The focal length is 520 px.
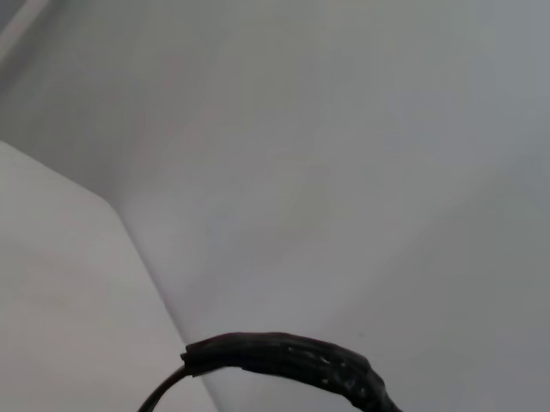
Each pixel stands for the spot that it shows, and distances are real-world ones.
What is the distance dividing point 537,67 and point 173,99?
1.704ft

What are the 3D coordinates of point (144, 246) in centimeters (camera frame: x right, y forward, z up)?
(-18.6, 71.5, -5.4)

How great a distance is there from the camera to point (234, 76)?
29.25 inches

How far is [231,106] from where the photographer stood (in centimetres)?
72.2

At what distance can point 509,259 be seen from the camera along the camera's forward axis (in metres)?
0.437

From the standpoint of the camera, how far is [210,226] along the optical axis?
658mm

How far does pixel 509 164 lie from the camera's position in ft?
1.532

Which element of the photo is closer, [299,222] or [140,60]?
[299,222]

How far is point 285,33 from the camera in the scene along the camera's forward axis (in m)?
0.711

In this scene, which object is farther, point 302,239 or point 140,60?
point 140,60

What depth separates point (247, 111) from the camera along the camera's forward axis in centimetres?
70.0

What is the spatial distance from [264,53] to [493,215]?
0.402 meters

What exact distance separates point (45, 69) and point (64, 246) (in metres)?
0.719

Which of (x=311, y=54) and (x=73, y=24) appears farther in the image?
(x=73, y=24)

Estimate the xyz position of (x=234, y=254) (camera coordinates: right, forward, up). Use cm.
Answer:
(-5.5, 61.7, -5.6)

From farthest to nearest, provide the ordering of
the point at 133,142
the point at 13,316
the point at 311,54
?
the point at 133,142 → the point at 311,54 → the point at 13,316

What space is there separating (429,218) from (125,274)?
0.354 m

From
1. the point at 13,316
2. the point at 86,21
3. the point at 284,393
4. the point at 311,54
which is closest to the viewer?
the point at 13,316

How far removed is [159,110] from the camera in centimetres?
82.1

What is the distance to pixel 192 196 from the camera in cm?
70.0

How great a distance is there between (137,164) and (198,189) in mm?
157

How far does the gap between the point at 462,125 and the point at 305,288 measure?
225mm

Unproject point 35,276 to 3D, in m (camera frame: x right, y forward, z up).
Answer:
(-0.219, 0.470, -0.062)
